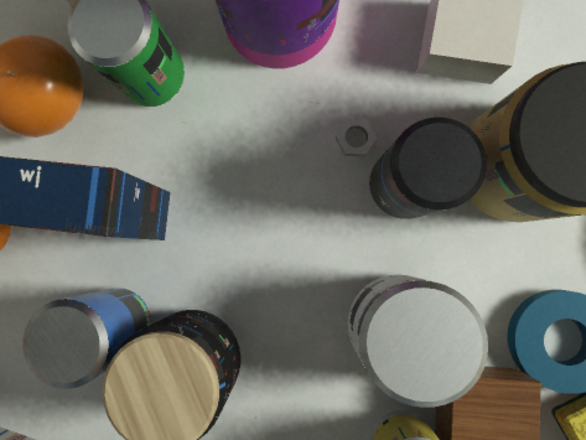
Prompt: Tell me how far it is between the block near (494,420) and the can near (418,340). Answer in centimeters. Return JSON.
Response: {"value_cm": 9.7}

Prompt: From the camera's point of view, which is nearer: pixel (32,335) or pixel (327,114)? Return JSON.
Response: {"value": "pixel (32,335)"}

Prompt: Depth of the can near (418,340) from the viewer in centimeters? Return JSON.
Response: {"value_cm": 43.7}

